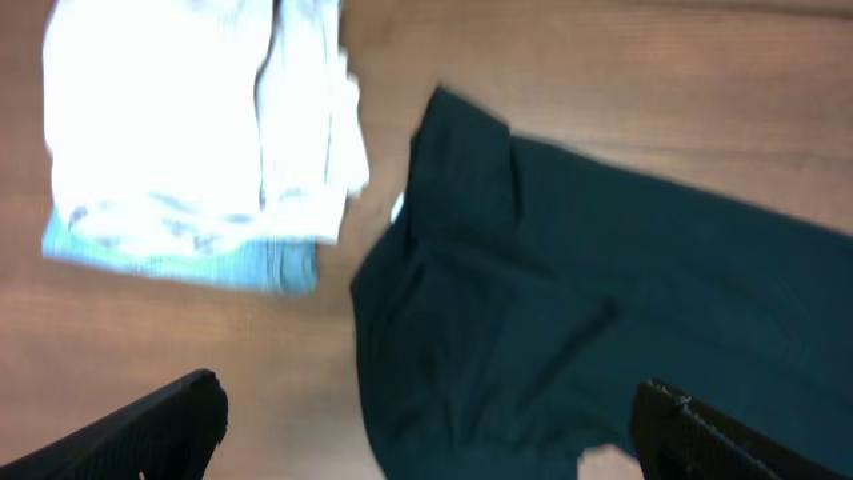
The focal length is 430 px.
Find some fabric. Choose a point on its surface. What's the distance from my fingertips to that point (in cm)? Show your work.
Where the fingertips would meet: pixel (424, 394), depth ≈ 9.5 cm
Fabric: pixel (196, 171), depth ≈ 38.9 cm
Ahead = object depth - fingertip depth = 38.9 - 9.5 = 29.4 cm
Right of the fingertips ≈ -20.8 cm
Down from the fingertips ≈ -9.7 cm
Distance = √(ahead² + right² + down²) = √(29.4² + (-20.8)² + (-9.7)²) = 37.3 cm
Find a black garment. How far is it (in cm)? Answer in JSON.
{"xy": [567, 279], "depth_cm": 44.3}
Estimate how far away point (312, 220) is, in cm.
40.7
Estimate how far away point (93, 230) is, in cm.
39.4
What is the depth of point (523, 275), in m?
0.44
